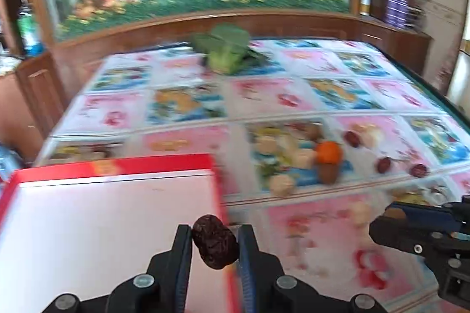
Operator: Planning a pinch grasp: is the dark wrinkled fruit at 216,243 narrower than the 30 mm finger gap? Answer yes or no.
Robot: yes
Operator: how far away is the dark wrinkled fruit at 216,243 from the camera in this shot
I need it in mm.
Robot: 112 mm
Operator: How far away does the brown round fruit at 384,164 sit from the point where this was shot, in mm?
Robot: 265 mm
